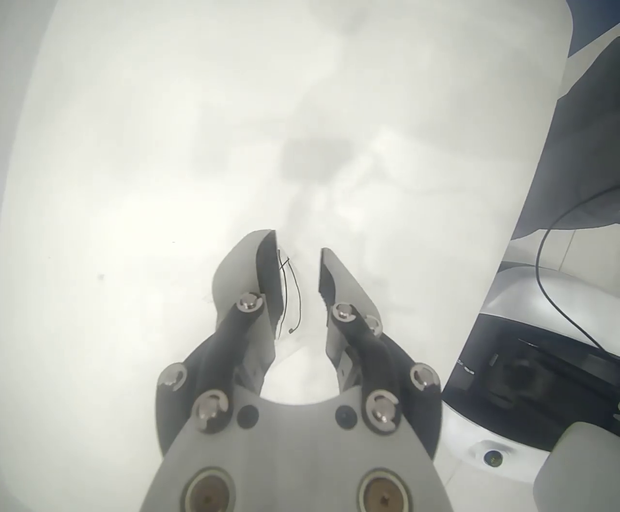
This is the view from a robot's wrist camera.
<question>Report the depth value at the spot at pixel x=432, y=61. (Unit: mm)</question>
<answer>around 217 millimeters</answer>
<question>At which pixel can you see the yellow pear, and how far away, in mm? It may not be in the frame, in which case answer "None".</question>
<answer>None</answer>
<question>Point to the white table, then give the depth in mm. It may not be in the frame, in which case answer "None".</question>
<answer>x=146, y=146, 258 millimeters</answer>
